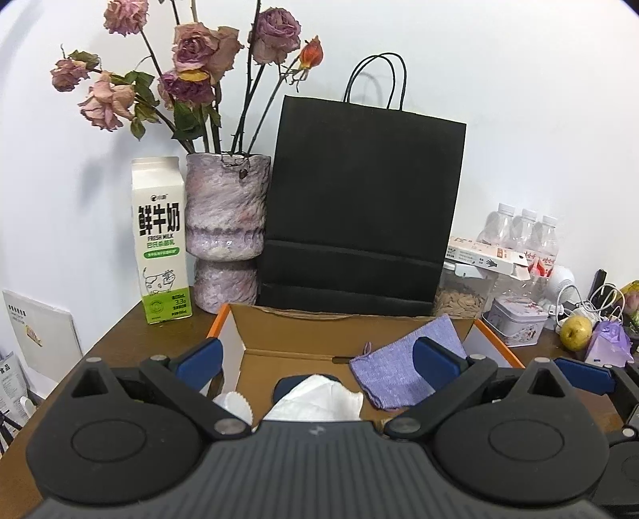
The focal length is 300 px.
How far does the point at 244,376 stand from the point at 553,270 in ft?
2.029

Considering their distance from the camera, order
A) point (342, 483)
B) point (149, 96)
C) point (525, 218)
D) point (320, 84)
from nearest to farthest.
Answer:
point (342, 483), point (149, 96), point (320, 84), point (525, 218)

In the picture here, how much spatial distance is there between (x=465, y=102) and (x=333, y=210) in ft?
1.067

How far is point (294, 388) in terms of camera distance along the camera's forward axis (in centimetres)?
25.9

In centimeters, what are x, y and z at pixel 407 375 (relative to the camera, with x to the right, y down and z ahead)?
(10.5, 12.8, 32.3)

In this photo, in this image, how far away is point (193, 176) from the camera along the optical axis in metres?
0.364

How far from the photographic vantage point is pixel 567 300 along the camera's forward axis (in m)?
0.478

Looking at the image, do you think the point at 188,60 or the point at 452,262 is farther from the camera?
the point at 452,262

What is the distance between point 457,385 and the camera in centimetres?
7.6

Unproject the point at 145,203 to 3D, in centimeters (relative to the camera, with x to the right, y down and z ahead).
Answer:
(-22.0, -8.1, 32.9)

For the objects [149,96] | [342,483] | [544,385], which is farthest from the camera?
[149,96]

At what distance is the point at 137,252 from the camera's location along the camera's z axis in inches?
13.47

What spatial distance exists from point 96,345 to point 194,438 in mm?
381

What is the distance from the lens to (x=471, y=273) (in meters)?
0.403

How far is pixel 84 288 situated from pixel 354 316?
648 millimetres

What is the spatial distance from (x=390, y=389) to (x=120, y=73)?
71.2cm

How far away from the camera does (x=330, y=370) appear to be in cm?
34.7

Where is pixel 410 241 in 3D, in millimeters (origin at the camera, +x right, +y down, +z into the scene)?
(127, -34, 392)

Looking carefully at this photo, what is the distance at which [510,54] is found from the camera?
1.226ft

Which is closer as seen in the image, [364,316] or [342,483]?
[342,483]

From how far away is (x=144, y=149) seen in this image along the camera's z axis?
1.506 feet

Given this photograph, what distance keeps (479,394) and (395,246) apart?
0.334 m

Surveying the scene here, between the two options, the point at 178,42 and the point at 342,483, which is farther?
the point at 178,42
